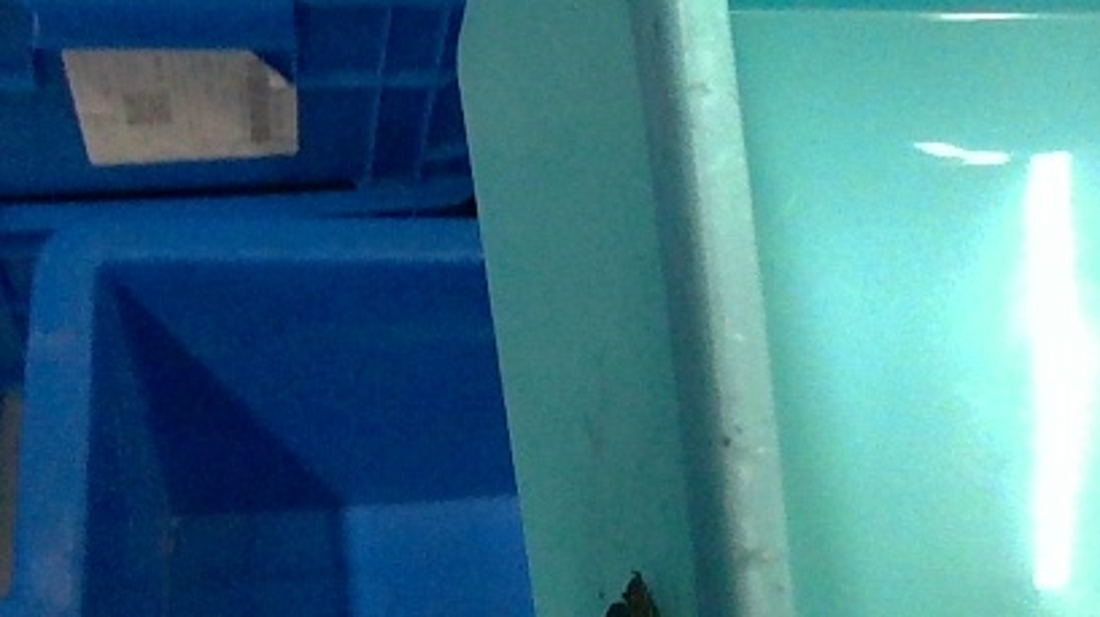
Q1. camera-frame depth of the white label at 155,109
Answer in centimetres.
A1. 48.2 cm

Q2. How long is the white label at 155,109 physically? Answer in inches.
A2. 3.7 in

